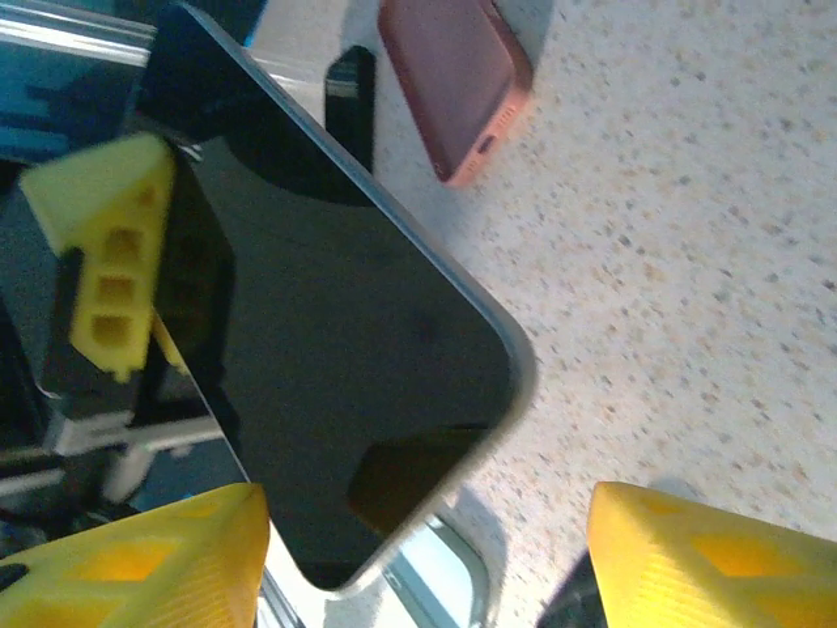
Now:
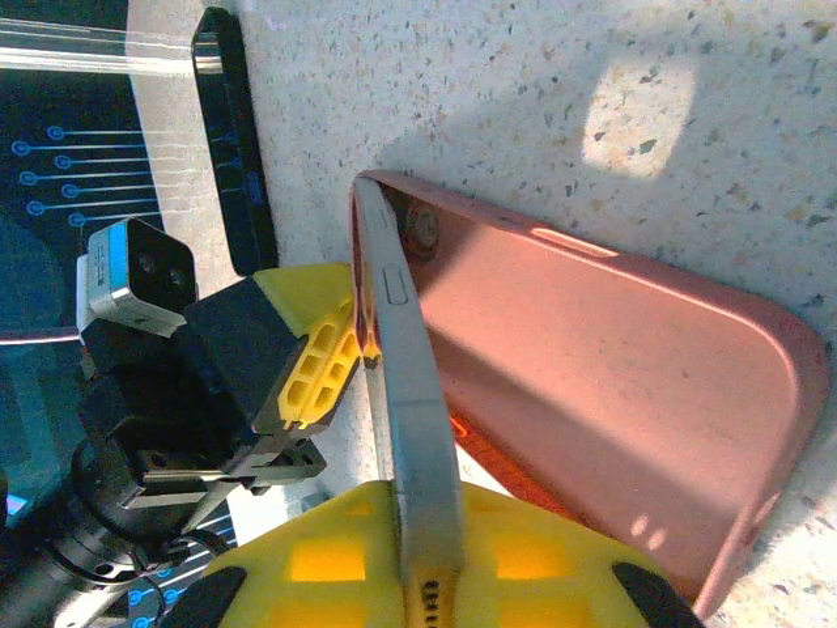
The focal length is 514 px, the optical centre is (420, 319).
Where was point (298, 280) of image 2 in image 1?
moved
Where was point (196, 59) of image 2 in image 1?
[329, 82]
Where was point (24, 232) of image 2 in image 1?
hidden
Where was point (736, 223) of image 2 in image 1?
[733, 227]
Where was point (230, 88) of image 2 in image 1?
[359, 107]
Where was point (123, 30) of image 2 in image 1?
[241, 47]
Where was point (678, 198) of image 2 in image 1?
[700, 211]
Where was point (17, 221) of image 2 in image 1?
hidden
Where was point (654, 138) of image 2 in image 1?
[689, 173]
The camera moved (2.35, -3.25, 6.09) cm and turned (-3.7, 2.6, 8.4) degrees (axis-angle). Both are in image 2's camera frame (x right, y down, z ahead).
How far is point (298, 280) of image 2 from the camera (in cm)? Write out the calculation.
In image 1: it moved, so can't triangulate
Estimated depth ≈ 19.5 cm
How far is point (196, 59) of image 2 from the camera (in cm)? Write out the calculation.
In image 1: (329, 82)
Lens distortion: small
Corrected for the turn = (329, 82) rotated by (3.7, -2.6, -8.4) degrees = (264, 56)
Shift in x = 264 - 196 = 68 px
Pixels from centre = 264 - 420 = -156 px
Depth = (focal length · move right - pixels from centre · move ahead) / shift = (514 · 2.35 - (-156) · 6.09) / 68 = (1207.9 - (-950.04)) / 68 = 2157.94 / 68 = 31.7 cm
